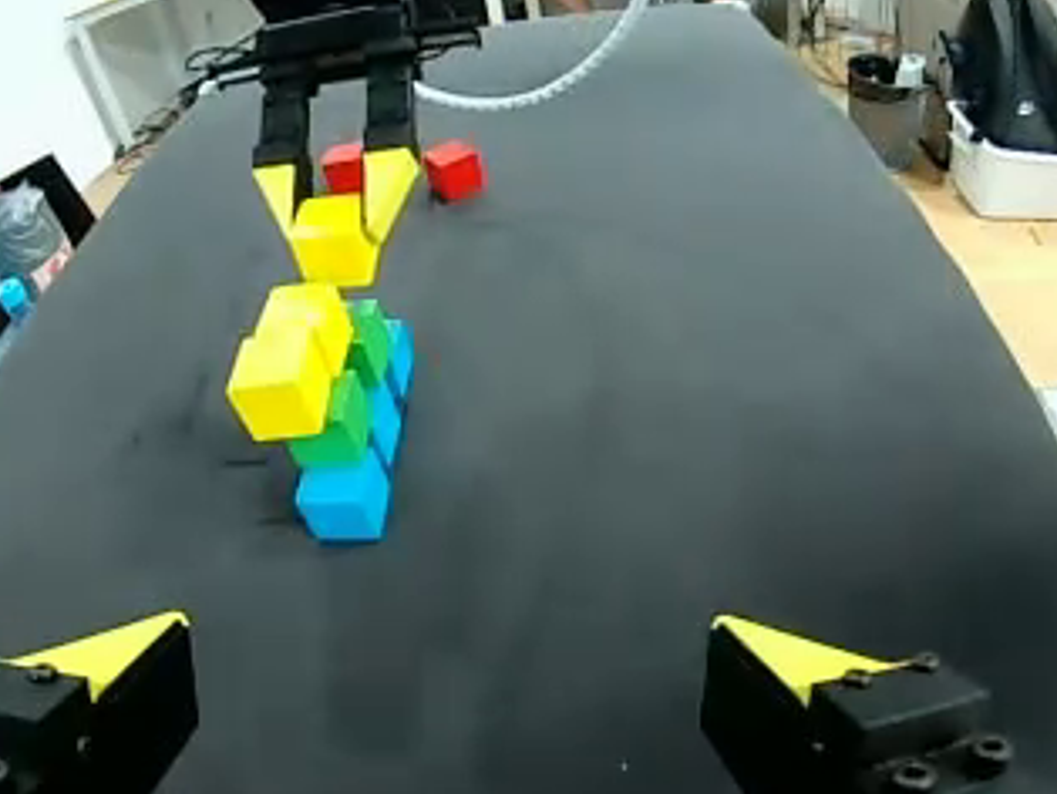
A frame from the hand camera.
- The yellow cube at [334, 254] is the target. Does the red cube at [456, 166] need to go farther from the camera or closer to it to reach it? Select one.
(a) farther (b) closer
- (b)
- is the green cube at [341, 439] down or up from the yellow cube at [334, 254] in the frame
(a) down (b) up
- (a)
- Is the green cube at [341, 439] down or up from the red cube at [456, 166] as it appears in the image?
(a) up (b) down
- (b)
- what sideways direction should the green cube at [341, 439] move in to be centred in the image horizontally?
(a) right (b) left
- (a)
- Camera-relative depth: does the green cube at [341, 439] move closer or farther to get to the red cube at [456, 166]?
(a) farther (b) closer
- (a)
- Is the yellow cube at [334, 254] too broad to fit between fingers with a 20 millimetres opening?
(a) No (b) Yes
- (b)
